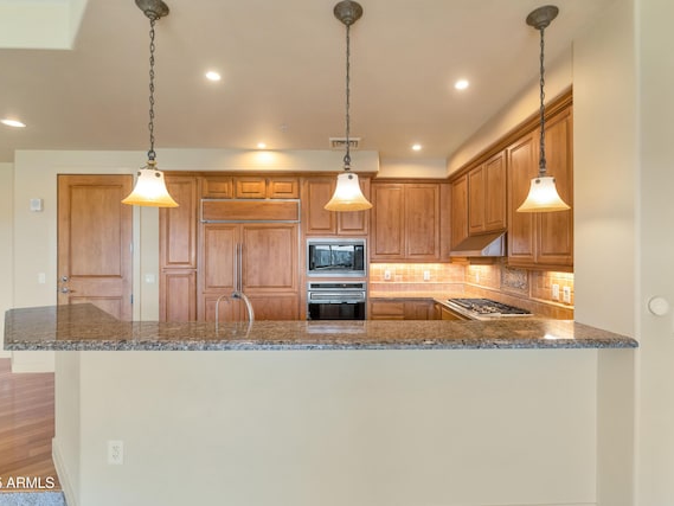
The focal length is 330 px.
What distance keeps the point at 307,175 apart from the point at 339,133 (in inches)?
29.6

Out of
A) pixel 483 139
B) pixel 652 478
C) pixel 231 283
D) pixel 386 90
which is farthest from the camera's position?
pixel 231 283

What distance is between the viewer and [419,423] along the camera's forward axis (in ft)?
5.23

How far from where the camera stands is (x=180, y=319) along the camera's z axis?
374 centimetres

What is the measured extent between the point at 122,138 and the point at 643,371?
433 centimetres

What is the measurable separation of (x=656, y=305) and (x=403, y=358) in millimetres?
1088

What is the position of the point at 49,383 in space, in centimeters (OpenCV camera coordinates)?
(-290, 132, 342)

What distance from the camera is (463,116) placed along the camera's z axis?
2757 millimetres

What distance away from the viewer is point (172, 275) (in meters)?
3.73

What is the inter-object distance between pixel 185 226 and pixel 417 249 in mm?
2704

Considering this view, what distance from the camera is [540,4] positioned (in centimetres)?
149

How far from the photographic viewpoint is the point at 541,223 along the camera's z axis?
215 centimetres

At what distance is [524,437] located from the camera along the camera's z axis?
1.59 meters

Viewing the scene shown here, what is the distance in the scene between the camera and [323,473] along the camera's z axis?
161 centimetres

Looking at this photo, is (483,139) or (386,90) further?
(483,139)

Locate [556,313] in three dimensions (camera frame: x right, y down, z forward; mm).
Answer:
(1701, 468, 2477)

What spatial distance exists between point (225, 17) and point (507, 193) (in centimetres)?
230

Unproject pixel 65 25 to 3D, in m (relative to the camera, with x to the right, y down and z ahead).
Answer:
(-1.49, -1.26, 1.87)

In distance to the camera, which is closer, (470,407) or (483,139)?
(470,407)

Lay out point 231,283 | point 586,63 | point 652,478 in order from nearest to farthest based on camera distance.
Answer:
point 652,478
point 586,63
point 231,283

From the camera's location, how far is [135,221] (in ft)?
12.4

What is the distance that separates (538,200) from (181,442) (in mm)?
2032

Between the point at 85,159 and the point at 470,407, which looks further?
the point at 85,159
